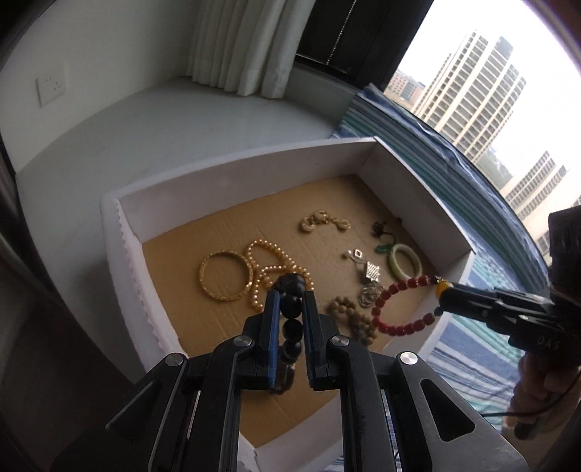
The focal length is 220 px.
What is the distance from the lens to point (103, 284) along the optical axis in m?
0.21

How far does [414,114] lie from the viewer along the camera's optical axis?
2.001 ft

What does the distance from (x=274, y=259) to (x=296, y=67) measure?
63.3 cm

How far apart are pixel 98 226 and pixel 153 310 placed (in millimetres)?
205

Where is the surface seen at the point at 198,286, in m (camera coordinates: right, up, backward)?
(-0.108, -0.055, -0.250)

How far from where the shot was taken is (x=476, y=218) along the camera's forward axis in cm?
55.7

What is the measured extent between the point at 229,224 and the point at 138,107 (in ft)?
1.60

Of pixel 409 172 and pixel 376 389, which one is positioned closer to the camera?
pixel 376 389

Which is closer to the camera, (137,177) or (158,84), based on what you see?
(137,177)

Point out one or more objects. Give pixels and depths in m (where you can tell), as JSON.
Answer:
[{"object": "white box", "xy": [254, 171], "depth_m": 0.286}, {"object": "gold link chain", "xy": [323, 222]}, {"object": "black bead bracelet", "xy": [292, 327]}, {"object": "golden bead necklace", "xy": [261, 271]}, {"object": "jade bangle", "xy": [393, 261]}, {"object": "gold bangle", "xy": [202, 278]}]

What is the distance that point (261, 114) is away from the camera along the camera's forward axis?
0.52m

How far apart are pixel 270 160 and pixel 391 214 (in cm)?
28.7

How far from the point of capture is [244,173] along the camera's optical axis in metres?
0.28

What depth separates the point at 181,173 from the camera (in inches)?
8.39

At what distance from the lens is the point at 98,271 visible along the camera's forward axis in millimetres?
214

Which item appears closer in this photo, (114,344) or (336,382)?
(336,382)

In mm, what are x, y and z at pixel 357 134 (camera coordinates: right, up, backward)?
(198, 307, -579)

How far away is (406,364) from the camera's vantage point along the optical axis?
0.06 metres
